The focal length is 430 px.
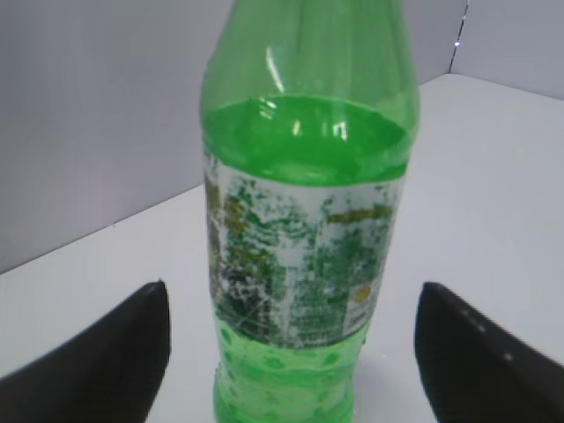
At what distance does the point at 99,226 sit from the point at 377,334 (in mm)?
215

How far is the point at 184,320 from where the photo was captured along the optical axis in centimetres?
25.5

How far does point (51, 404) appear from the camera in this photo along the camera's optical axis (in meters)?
0.065

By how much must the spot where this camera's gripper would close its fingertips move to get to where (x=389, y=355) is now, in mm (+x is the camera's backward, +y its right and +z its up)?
(-117, 55, -53)

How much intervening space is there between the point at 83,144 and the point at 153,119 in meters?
0.056

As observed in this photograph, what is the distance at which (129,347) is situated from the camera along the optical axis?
93 millimetres

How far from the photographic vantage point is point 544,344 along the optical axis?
25.9 cm

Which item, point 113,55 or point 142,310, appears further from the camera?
point 113,55

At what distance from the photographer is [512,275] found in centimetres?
30.7

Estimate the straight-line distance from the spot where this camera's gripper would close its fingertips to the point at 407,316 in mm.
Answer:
166

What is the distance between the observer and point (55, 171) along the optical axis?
30.1cm

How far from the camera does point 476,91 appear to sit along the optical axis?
0.640 metres

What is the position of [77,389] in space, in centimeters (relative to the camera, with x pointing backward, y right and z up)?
(-7.1, -3.4, -3.1)

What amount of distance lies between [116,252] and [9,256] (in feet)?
0.220

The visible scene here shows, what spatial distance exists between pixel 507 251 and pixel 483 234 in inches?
0.85

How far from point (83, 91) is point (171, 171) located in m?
0.100

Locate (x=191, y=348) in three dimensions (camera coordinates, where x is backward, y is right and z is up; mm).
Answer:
(-240, -51, -83)

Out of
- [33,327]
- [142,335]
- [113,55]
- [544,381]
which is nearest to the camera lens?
[544,381]

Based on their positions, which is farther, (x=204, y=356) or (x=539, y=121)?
(x=539, y=121)

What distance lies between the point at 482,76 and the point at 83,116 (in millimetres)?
608

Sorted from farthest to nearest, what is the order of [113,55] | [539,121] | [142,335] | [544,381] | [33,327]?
[539,121] → [113,55] → [33,327] → [142,335] → [544,381]

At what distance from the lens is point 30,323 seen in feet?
0.766

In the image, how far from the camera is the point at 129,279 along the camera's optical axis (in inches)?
10.64

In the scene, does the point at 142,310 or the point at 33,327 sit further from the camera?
the point at 33,327

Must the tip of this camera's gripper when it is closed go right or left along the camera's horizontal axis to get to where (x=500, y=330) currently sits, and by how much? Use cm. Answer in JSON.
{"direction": "right", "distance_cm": 4.3}

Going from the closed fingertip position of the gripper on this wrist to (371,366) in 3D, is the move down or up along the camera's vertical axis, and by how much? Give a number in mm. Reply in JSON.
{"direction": "down", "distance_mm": 56}

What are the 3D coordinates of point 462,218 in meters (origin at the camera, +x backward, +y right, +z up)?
(-0.361, 0.148, -0.017)
